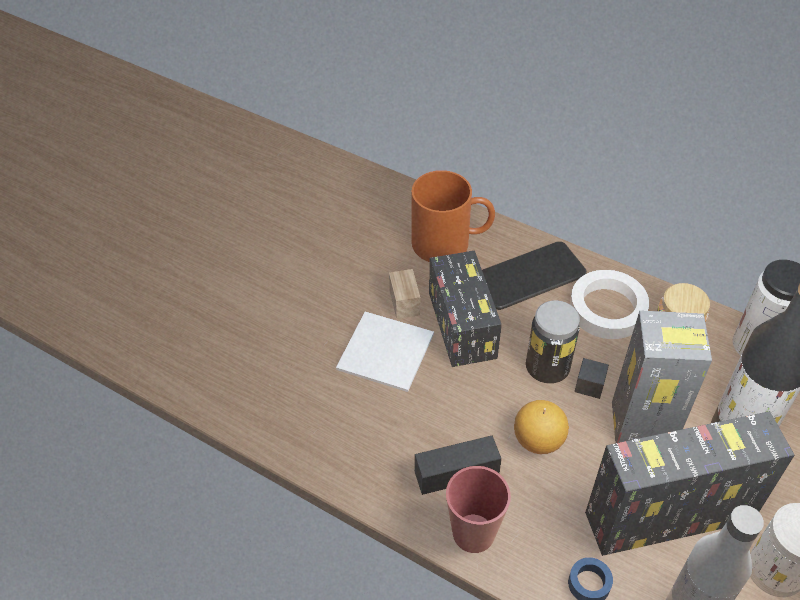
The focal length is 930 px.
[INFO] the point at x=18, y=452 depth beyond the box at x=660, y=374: 0.9 meters.
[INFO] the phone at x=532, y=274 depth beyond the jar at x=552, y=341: 0.2 meters.
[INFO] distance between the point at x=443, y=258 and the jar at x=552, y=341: 0.2 meters.
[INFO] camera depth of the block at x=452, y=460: 1.1 meters.
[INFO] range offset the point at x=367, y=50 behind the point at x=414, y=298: 1.6 meters.
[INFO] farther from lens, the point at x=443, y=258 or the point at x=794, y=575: The point at x=443, y=258.
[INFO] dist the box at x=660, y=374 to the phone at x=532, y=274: 0.3 meters.
